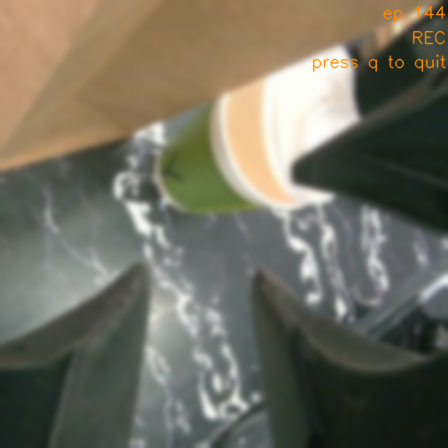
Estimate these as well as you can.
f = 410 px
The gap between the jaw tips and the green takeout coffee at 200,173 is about 11cm.
